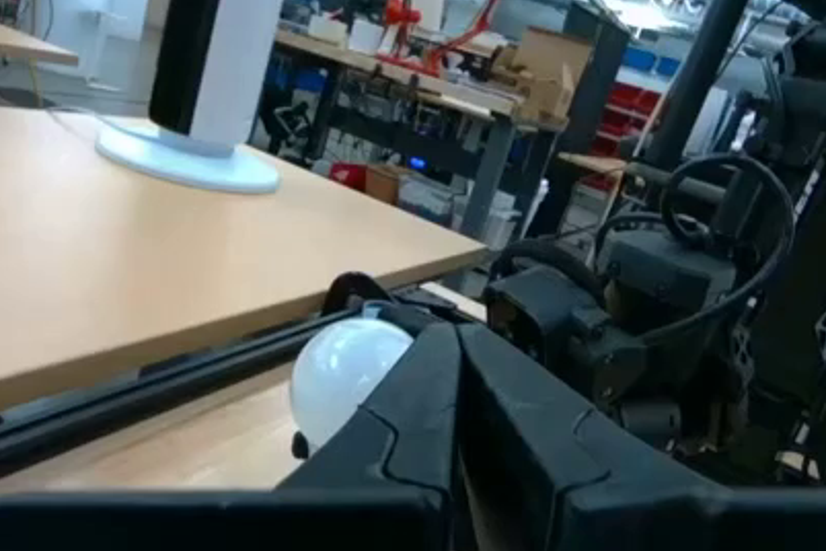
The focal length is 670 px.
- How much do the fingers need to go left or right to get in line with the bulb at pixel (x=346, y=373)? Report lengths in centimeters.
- That's 3.1 cm to the left.
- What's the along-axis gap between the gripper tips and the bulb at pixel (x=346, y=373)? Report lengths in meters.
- Looks like 0.139 m.
